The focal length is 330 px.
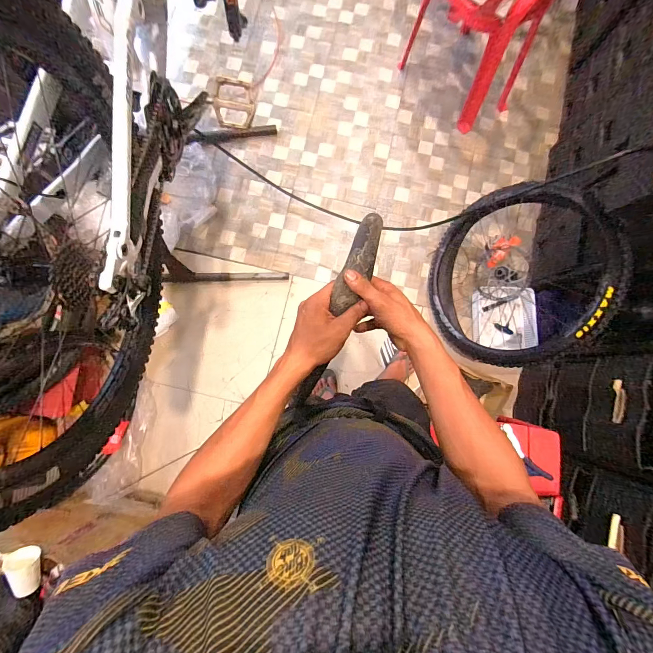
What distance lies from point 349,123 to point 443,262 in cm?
80.7

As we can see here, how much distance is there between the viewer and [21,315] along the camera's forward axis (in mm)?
507

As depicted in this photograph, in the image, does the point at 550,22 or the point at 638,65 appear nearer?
the point at 638,65

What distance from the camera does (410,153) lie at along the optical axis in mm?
1558

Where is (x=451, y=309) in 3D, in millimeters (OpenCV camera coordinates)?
(542, -72, 1426)

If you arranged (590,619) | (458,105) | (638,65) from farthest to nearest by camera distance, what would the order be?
(458,105)
(638,65)
(590,619)

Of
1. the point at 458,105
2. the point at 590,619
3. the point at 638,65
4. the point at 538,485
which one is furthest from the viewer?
the point at 458,105

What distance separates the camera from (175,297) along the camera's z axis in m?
1.421

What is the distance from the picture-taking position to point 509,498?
386mm

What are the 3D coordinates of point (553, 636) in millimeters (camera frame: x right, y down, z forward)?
(122, 166, 176)

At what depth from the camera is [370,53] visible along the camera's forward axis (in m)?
1.599

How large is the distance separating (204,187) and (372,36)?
112.8 cm

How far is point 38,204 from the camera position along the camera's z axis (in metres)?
0.539

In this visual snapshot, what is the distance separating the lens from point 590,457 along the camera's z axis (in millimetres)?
966

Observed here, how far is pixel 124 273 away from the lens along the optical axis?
512 mm

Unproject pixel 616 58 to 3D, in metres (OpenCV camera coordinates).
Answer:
(1.155, -1.066, 1.305)

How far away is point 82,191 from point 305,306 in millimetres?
503

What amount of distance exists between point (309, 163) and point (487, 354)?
3.776 feet

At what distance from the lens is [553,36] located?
1.612 metres

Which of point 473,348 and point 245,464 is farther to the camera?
point 473,348

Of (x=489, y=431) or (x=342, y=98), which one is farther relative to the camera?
(x=342, y=98)

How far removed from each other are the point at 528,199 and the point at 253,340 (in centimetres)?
118.0

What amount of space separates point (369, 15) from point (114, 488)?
95.29 inches
